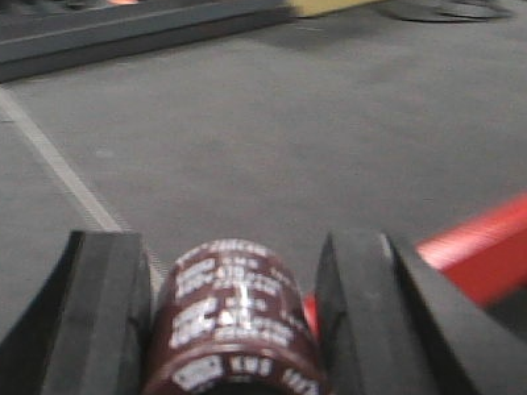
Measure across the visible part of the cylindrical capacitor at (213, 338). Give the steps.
Real span ≈ 2.6 cm
Opposite edges: (152, 338), (312, 338)
Apparent span = 312 - 152 = 160 px
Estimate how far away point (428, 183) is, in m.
0.858
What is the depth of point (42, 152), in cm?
100.3
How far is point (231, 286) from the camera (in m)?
0.112
